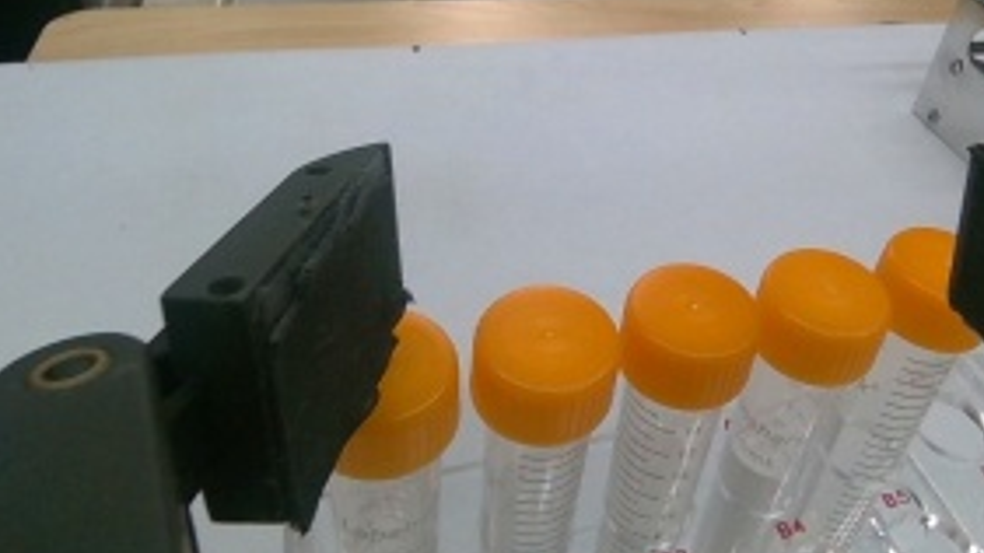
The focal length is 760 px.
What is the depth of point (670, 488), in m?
0.127
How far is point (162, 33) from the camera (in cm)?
43.4
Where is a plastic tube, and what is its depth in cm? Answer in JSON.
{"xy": [688, 330], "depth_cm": 11.0}
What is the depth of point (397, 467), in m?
0.096
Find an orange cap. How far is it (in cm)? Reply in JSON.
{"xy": [544, 362], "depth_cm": 10.2}
